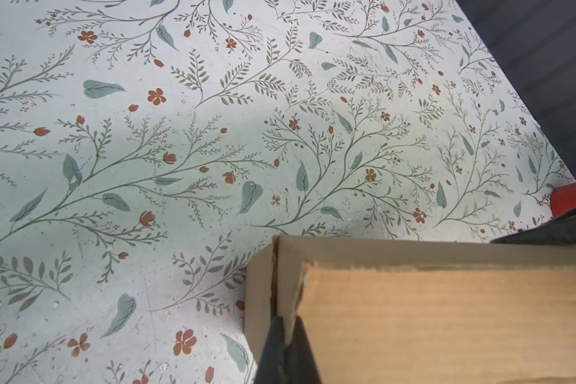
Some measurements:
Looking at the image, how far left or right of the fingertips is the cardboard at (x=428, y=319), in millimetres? 59 to the right
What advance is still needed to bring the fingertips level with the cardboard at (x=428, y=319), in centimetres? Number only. 1.8
